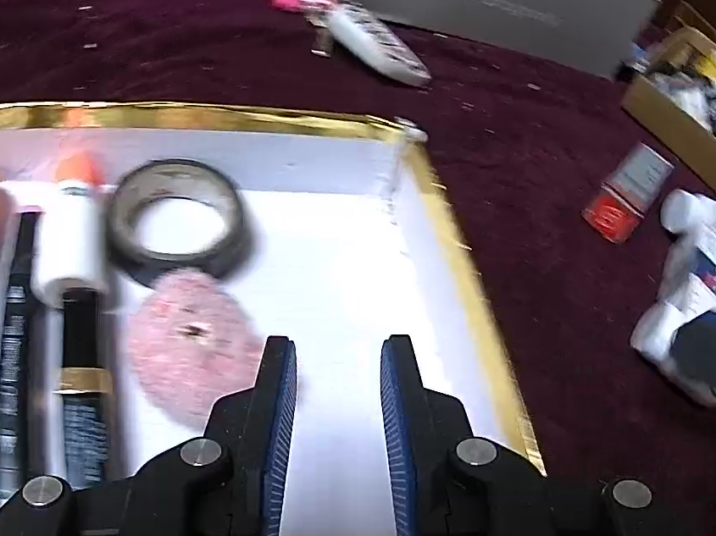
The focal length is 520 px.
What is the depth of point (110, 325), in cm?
17.7
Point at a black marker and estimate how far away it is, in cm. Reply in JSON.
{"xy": [17, 353], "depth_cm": 14.7}
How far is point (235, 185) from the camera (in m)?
0.216
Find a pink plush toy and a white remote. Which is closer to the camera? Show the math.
Pink plush toy: pixel (191, 353), depth: about 15.2 cm
White remote: pixel (381, 44), depth: about 32.3 cm
Depths: 15.2 < 32.3
Closer: pink plush toy
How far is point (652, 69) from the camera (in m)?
0.400
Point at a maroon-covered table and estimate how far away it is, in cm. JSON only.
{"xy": [195, 48], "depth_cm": 30.9}
